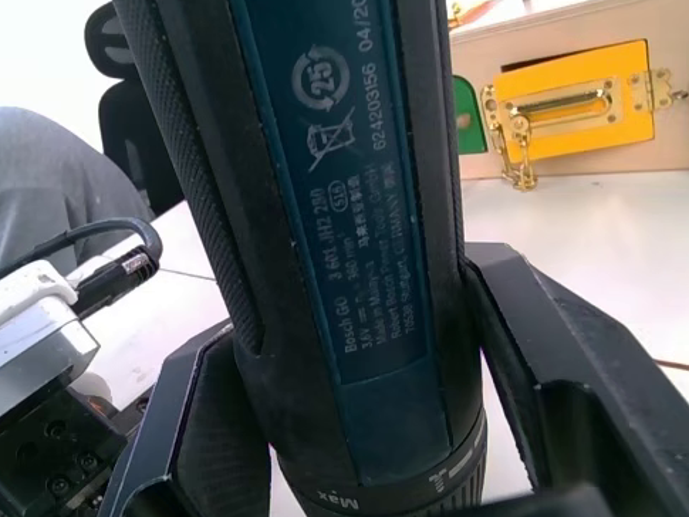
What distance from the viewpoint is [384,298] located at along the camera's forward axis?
65 millimetres

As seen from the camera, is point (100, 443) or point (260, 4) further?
point (100, 443)

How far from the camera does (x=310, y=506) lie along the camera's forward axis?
0.083 metres

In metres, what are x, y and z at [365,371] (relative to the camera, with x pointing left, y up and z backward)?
(-0.003, -0.014, -0.069)

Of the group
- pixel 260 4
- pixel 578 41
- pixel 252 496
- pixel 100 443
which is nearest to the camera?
pixel 260 4

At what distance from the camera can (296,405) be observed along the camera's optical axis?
7.2cm

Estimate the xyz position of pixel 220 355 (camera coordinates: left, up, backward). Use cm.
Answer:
(1.8, -1.4, -7.9)

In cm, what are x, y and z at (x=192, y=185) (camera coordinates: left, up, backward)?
(1.7, 0.8, -6.1)

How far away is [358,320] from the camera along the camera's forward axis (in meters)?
0.065

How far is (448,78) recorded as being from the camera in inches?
2.45

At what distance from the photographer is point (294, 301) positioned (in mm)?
63

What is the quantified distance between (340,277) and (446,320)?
18 millimetres

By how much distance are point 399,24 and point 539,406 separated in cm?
4.1

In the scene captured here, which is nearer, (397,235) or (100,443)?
(397,235)

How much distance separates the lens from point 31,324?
128 millimetres

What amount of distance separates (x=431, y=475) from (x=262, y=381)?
1.11 inches

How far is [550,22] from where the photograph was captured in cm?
39.6

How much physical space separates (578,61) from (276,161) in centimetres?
39.0

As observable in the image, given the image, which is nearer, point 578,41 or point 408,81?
point 408,81

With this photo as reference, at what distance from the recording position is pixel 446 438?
3.09 inches

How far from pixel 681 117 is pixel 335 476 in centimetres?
39.8

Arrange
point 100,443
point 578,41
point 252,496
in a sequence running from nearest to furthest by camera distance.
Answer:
1. point 252,496
2. point 100,443
3. point 578,41

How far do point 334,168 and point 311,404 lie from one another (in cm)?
3.1
